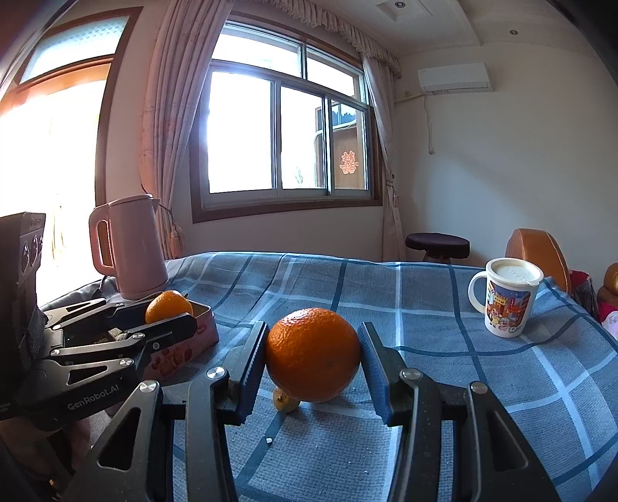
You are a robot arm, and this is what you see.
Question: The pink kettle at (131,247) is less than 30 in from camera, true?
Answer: yes

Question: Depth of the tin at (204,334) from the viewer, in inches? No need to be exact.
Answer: From the lens, the tin at (204,334) is about 11 in away.

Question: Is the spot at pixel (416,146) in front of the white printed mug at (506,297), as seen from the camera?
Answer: no

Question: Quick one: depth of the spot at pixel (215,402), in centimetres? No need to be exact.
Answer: The depth of the spot at pixel (215,402) is 6 cm.

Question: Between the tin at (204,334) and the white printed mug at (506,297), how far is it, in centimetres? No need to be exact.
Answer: The distance of the white printed mug at (506,297) from the tin at (204,334) is about 40 cm.

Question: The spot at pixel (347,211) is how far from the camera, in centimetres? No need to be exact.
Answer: The spot at pixel (347,211) sits 200 cm from the camera.

